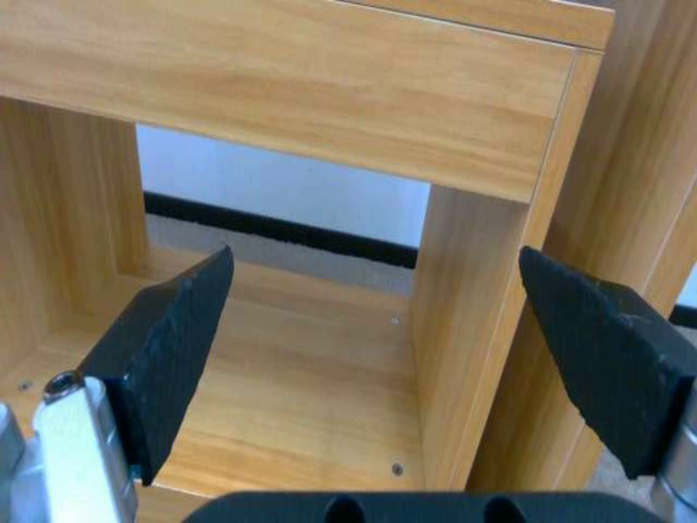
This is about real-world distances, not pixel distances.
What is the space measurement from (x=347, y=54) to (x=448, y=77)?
0.067 meters

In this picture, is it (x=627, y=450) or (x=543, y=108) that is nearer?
(x=627, y=450)

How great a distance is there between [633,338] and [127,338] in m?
0.115

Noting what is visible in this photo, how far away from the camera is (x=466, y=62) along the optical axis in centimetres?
22.6

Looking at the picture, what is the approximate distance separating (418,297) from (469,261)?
28.1 cm

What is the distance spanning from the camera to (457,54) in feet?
0.737

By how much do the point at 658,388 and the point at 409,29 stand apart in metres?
0.199

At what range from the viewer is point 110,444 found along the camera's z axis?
0.225 ft

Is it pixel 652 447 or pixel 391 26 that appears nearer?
pixel 652 447

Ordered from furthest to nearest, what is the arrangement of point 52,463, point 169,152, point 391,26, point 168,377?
point 169,152 → point 391,26 → point 168,377 → point 52,463

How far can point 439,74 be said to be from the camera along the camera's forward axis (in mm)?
230

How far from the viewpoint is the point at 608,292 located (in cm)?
9.2

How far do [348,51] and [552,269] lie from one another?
0.175 metres

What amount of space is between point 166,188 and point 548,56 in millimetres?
1007

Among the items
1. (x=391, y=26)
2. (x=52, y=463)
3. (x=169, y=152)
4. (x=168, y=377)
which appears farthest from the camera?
(x=169, y=152)

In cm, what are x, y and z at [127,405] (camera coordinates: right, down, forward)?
(-4.6, 2.2, 7.2)

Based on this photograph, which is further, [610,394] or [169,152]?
[169,152]

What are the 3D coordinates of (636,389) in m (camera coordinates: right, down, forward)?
(0.065, 0.022, 0.080)

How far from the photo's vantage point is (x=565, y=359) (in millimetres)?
102

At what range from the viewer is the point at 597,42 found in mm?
213

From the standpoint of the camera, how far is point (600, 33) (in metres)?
0.212

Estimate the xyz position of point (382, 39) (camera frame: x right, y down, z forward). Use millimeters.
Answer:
(20, -107, 226)

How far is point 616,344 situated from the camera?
0.278ft
